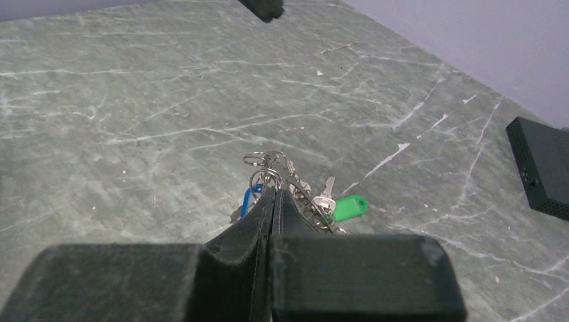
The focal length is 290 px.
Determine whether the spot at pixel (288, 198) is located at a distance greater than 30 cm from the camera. no
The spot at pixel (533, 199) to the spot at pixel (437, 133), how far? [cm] 13.7 cm
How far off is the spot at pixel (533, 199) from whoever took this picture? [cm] 35.3 cm
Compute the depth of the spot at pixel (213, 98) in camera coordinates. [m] 0.386 m
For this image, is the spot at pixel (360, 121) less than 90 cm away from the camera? yes
